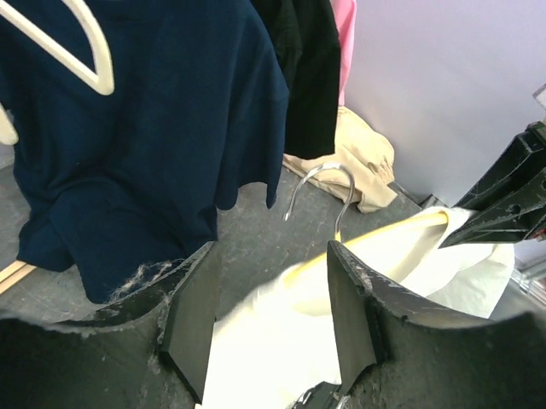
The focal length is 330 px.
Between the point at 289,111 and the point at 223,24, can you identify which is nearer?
the point at 223,24

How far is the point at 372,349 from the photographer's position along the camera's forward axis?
83 mm

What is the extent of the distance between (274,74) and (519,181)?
26.2 centimetres

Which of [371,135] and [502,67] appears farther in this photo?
[371,135]

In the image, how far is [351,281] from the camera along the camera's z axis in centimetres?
10.5

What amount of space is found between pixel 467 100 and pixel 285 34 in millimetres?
526

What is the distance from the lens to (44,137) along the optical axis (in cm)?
51.6

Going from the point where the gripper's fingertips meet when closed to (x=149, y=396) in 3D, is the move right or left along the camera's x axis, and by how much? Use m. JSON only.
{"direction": "left", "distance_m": 0.025}

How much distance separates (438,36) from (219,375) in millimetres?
736

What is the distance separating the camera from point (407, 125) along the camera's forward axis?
32.58 inches

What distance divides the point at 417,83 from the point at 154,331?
82.1 cm

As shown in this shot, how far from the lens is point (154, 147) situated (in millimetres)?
481

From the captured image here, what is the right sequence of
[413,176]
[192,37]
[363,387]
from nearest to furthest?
[363,387], [192,37], [413,176]

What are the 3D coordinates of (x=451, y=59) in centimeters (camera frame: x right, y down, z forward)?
(36.0, -30.1, 68.4)

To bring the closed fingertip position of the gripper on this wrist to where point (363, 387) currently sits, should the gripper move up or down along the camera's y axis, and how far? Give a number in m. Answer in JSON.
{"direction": "down", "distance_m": 0.033}

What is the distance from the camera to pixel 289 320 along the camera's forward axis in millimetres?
249

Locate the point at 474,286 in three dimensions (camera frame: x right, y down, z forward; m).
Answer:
(0.241, 0.102, 0.405)

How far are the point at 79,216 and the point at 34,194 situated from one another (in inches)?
3.91

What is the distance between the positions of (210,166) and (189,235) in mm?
205

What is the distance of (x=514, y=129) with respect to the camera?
695mm

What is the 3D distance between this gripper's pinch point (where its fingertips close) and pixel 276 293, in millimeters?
108

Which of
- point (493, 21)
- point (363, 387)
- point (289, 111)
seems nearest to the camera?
point (363, 387)

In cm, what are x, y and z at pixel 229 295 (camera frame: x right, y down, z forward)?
(-9.0, 17.1, 62.1)

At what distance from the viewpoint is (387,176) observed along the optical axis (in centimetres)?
85.1

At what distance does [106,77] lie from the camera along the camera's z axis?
23.4cm

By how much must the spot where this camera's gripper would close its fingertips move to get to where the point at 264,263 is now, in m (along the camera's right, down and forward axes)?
(-0.025, 0.102, 0.525)

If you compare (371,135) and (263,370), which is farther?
(371,135)
